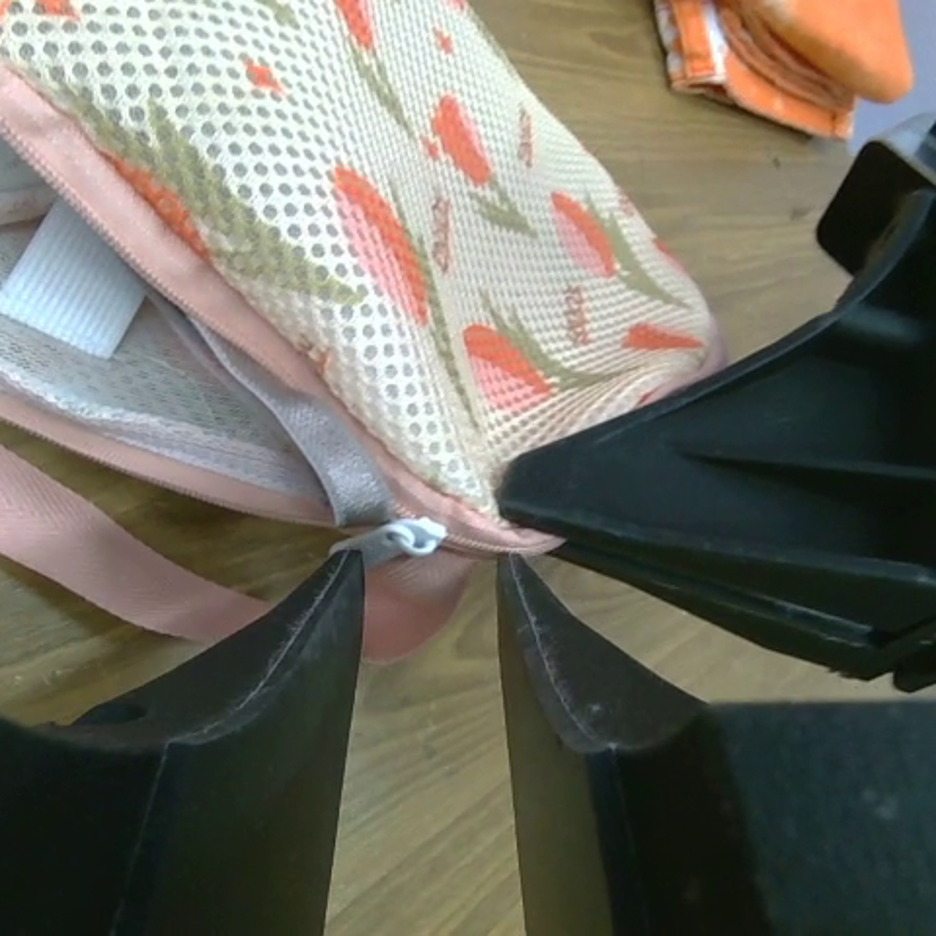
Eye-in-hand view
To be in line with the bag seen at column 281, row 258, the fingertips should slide 2 cm to the left.
